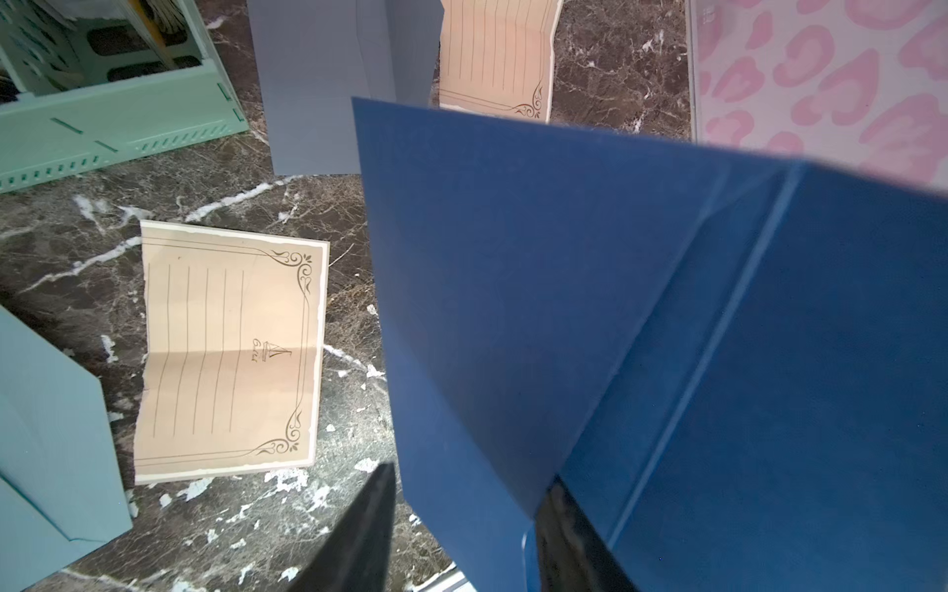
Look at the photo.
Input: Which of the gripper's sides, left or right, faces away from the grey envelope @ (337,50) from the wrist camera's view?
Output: right
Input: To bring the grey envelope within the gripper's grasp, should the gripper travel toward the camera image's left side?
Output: yes
